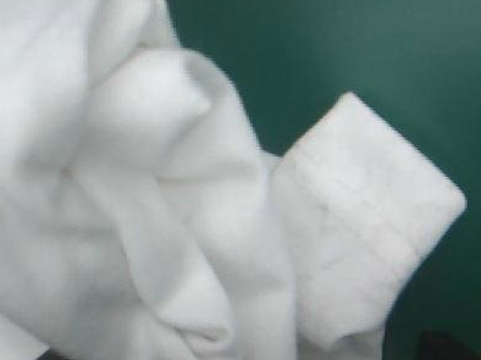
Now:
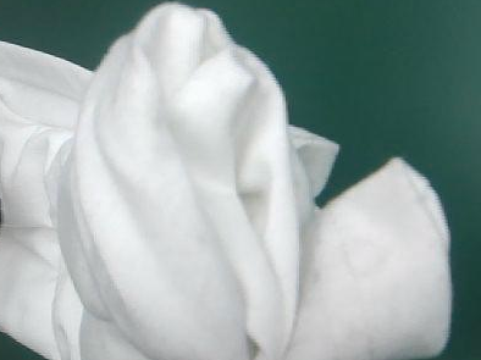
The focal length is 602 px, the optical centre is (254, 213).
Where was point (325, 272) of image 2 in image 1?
moved
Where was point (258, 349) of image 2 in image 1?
moved
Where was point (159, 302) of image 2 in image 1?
moved
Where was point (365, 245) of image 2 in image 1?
moved
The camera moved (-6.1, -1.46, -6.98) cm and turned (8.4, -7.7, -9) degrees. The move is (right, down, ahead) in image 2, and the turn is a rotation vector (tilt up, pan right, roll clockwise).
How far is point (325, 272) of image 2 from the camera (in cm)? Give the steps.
In image 1: it moved, so can't triangulate
Depth by eye ~ 9.7 cm
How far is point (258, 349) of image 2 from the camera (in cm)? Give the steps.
In image 1: it moved, so can't triangulate
Depth by eye ~ 9.2 cm
